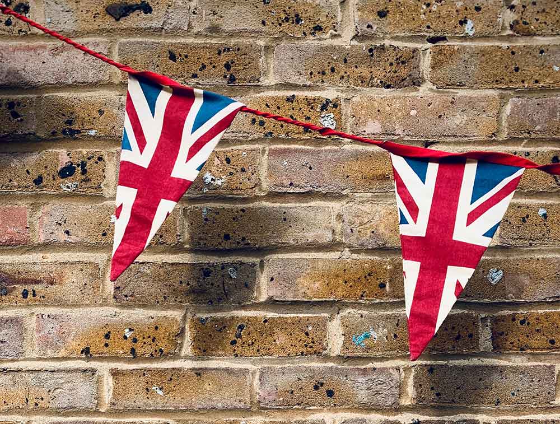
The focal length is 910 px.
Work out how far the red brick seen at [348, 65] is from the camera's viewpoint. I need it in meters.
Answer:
1.365 meters
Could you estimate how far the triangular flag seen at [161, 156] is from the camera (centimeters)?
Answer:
118.2 centimeters
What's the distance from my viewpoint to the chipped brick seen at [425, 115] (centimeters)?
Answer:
136.5 centimeters
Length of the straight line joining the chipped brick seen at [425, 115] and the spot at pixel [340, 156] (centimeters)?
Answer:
14.1 centimeters
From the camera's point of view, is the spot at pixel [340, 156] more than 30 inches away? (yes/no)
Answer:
yes
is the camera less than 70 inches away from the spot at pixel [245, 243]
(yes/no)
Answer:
yes
